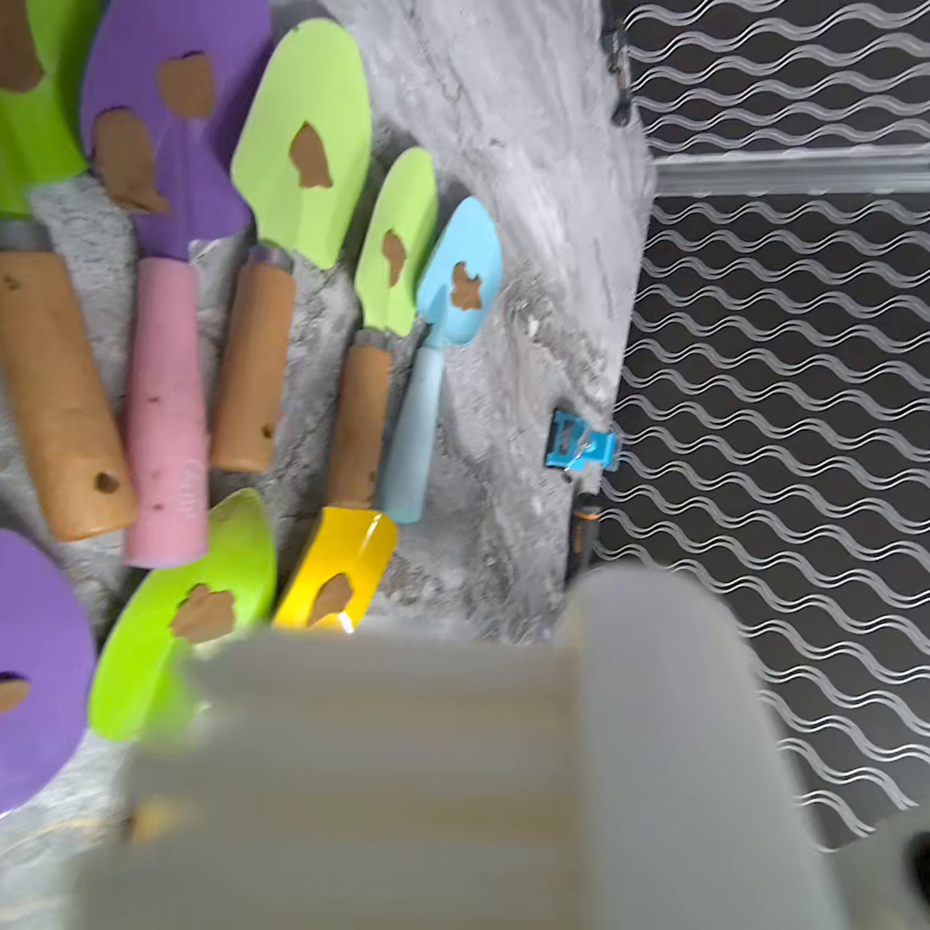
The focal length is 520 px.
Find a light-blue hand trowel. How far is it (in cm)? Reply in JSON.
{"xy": [457, 285], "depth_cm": 35.6}
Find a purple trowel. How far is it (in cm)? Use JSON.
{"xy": [178, 56], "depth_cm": 18.2}
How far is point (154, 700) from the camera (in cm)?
21.7
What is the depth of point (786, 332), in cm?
71.6
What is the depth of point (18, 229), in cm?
14.6
